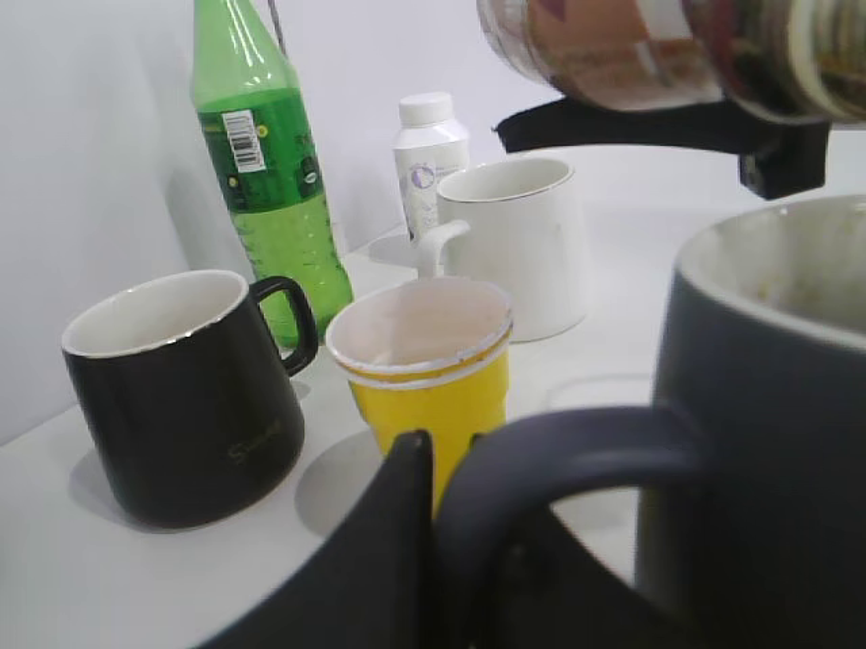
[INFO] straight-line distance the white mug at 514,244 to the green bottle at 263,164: 0.151 meters
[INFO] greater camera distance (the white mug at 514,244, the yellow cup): The white mug
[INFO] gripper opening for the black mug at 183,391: 0.115 meters
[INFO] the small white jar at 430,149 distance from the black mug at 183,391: 0.285 meters
